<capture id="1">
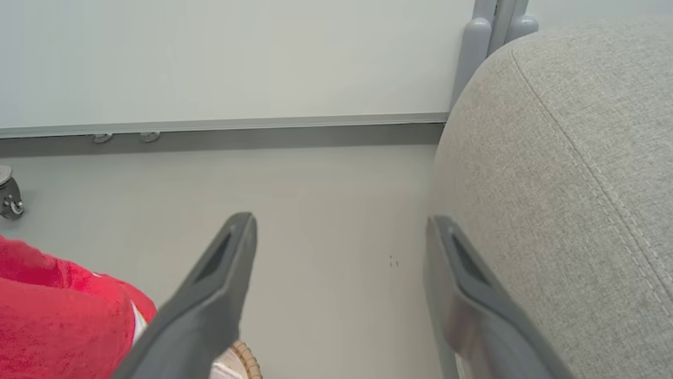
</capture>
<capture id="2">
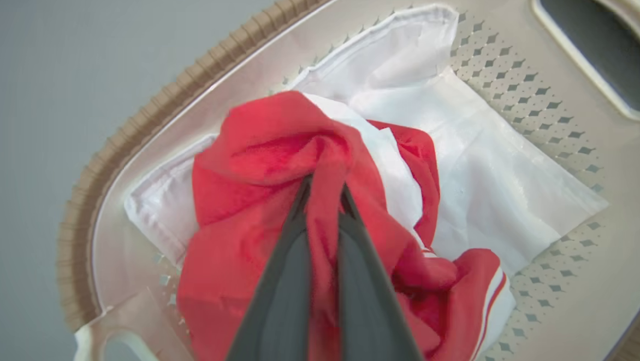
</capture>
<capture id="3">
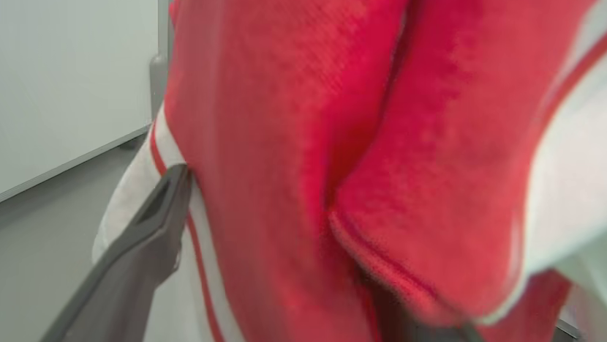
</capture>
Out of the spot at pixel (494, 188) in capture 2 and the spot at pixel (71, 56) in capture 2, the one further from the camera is the spot at pixel (71, 56) in capture 2.
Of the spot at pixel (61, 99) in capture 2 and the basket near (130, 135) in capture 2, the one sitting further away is the spot at pixel (61, 99) in capture 2.
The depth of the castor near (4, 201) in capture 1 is 681 millimeters.
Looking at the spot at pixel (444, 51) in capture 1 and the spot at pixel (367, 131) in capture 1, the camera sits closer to the spot at pixel (444, 51) in capture 1.
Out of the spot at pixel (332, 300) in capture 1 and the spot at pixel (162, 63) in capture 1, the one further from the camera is the spot at pixel (162, 63) in capture 1.
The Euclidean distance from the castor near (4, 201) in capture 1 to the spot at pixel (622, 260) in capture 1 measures 835 millimeters.
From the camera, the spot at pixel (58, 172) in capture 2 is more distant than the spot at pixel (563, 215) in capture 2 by 92 millimeters.
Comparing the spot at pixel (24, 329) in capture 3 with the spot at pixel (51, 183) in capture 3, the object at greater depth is the spot at pixel (51, 183) in capture 3.
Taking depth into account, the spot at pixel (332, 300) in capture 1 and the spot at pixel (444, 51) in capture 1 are 414 millimeters apart.
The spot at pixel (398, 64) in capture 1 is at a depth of 692 millimeters.
